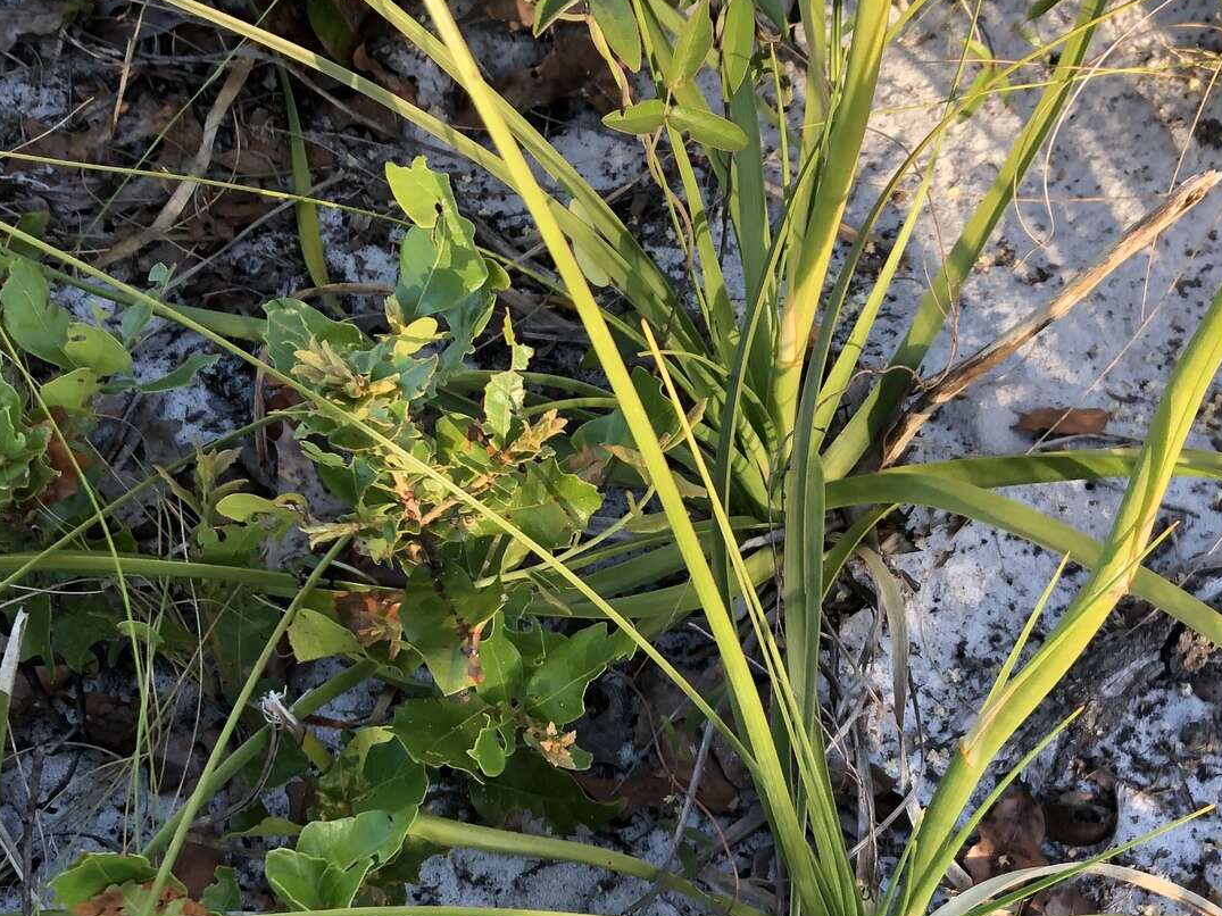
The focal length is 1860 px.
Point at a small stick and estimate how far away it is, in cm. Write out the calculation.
Position in the image: (1049, 310)
Edge pixels: (882, 457), (1218, 171)
Span in pixels = √((1218 - 882)² + (457 - 171)²) = 441 px
Actual span ≈ 16.0 cm
Distance = focal length · actual span / span in pixels = 1860 · 16.0 / 441 = 67.5 cm
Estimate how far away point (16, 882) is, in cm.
65.1
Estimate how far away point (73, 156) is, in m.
0.76
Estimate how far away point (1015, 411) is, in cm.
73.3
